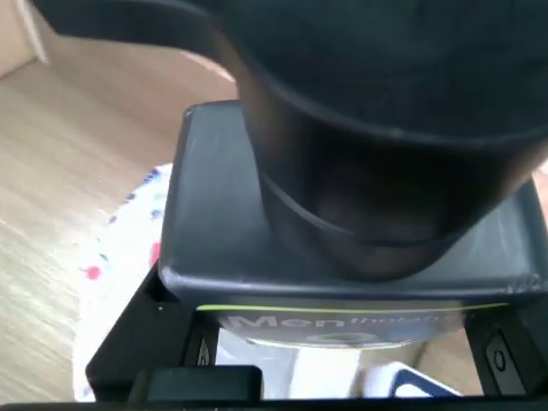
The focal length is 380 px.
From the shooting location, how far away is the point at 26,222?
381 millimetres

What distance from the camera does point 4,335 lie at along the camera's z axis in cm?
33.0

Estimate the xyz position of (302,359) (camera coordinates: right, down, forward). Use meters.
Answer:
(0.027, 0.147, 0.352)

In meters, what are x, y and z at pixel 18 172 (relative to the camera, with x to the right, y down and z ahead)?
(-0.267, -0.034, 0.404)

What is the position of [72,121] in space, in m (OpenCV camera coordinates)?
(-0.238, -0.100, 0.452)

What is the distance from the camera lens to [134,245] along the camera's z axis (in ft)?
0.949

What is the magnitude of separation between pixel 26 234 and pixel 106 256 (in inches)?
5.73

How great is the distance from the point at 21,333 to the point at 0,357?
0.022 metres

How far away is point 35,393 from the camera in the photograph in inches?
12.36

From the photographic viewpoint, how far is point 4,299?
34.3 cm

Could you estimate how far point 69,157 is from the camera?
16.76 inches

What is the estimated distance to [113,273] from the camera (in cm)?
28.0

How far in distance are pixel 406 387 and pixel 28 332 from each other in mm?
354

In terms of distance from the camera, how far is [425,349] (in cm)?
39.1

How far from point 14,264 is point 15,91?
22.2cm

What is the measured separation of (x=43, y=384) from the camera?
318mm
